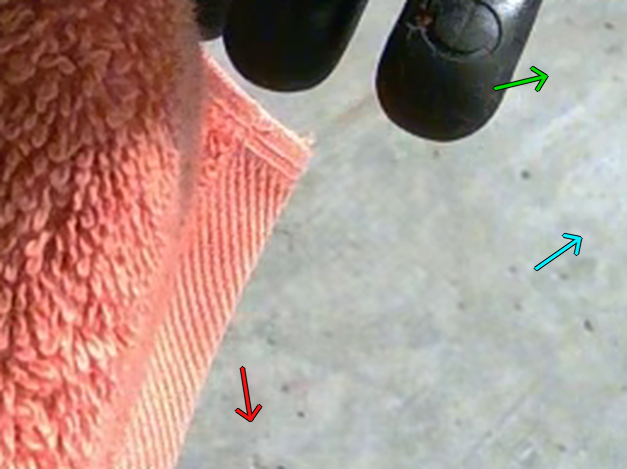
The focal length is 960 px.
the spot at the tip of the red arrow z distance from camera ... 74 centimetres
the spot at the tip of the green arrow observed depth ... 86 centimetres
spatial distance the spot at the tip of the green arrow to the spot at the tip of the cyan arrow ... 15 centimetres
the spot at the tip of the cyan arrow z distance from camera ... 82 centimetres
